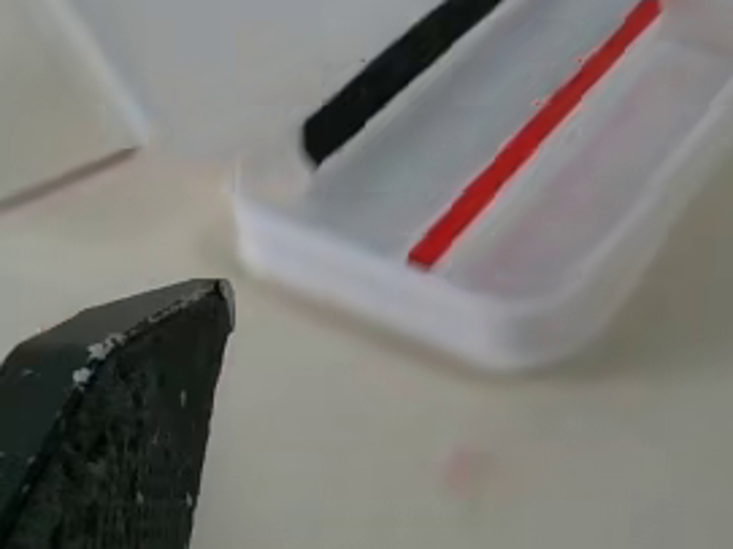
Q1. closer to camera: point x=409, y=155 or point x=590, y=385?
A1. point x=590, y=385

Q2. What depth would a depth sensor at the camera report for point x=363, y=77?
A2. roughly 26.8 cm

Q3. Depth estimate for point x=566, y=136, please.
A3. roughly 26.7 cm

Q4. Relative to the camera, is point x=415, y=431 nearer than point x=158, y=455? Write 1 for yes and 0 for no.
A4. 0

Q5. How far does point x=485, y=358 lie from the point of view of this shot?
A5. roughly 20.8 cm

